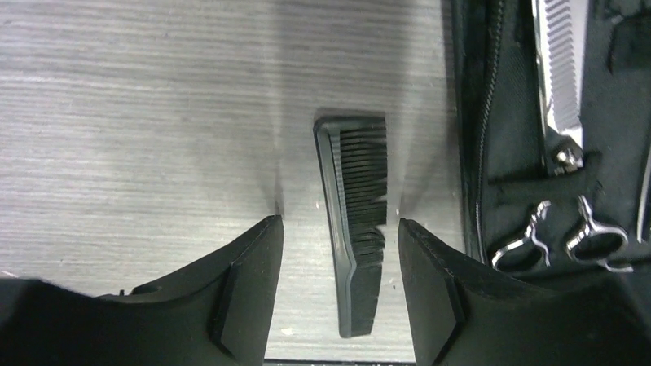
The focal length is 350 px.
The slim silver blade at (560,7) closer than 4.7 centimetres to the fingertips? nope
Measure the gap from the fingertips to the scissors at (598,240). Roughly is fine. about 12 centimetres
